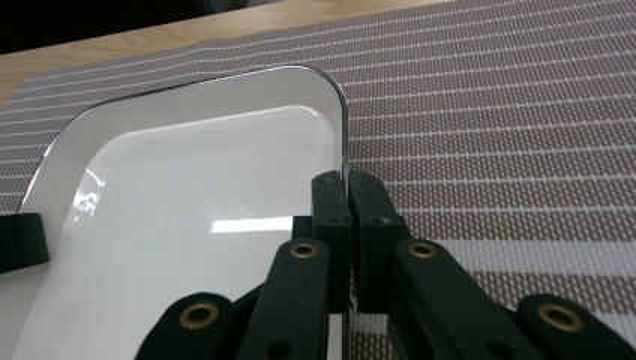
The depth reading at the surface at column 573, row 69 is fourteen centimetres.
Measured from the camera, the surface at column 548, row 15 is seventeen centimetres away.
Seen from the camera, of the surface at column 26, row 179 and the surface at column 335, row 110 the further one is the surface at column 26, row 179.
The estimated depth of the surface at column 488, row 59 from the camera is sixteen centimetres.
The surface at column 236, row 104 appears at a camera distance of seventeen centimetres.
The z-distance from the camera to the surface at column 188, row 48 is twenty-four centimetres.
